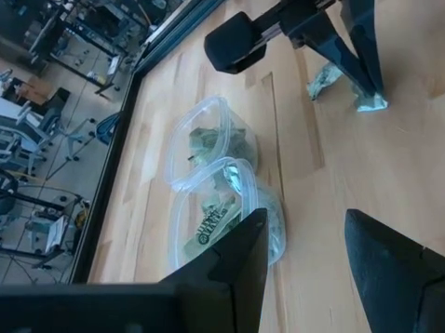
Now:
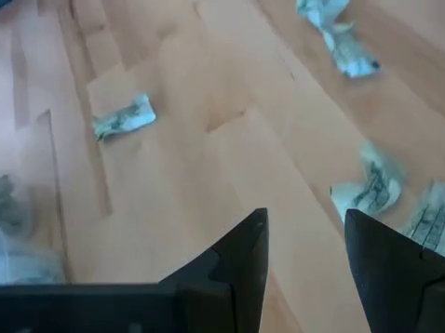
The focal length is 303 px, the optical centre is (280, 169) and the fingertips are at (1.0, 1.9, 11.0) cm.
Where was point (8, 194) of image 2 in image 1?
[245, 138]
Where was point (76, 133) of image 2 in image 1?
[294, 94]
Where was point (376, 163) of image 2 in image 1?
out of view
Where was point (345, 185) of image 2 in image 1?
out of view
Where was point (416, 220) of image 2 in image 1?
out of view
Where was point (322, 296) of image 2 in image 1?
out of view
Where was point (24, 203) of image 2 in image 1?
[252, 146]
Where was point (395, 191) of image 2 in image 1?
out of view
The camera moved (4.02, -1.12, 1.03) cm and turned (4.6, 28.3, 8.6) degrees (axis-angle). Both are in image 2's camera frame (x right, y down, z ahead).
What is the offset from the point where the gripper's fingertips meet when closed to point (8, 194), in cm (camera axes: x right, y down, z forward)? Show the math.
Match in image 1: (245, 138)
Lens distortion: too large to triangulate
Depth by eye ≈ 23.4 cm
Right of the camera ≈ -21.3 cm
Down from the camera ≈ 2.0 cm
Offset = (right, down, depth) - fingertips = (-21.3, 2.0, 23.4) - (1.0, 1.9, 11.0) = (-22.3, 0.1, 12.4) cm
Would the fingertips close on that exact spot? no
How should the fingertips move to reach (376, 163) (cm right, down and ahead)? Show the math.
Match in image 1: out of view, so can't triangulate
Depth by eye ≈ 17.0 cm
Right of the camera = (x - centre x) × depth / focal length = (376 - 280) × 17.0 / 303 = 5.4 cm
Down from the camera = (y - centre y) × depth / focal length = (163 - 169) × 17.0 / 303 = -0.3 cm
Offset = (right, down, depth) - fingertips = (5.4, -0.3, 17.0) - (1.0, 1.9, 11.0) = (4.4, -2.2, 6.0) cm
Would the fingertips close on that exact spot? no
